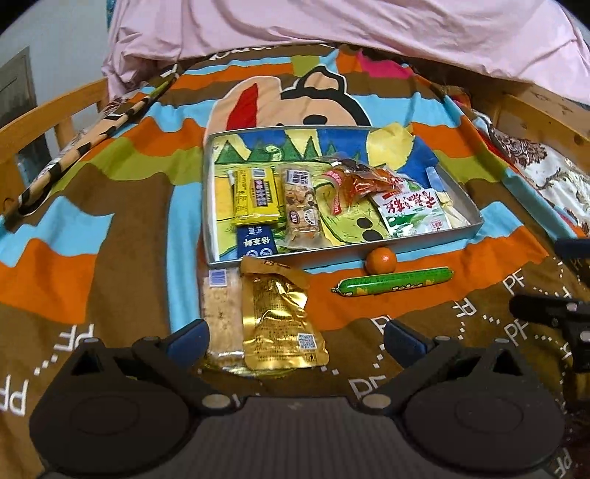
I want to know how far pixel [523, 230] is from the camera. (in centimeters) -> Roughly 29.0 centimeters from the viewpoint.
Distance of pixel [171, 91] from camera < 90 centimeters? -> Yes
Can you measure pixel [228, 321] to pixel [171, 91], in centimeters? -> Looks like 50.8 centimeters.
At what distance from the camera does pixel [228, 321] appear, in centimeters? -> Maybe 20.4 centimeters.
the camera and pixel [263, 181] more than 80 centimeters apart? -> No
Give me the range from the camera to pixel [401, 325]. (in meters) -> 0.121 meters, roughly.
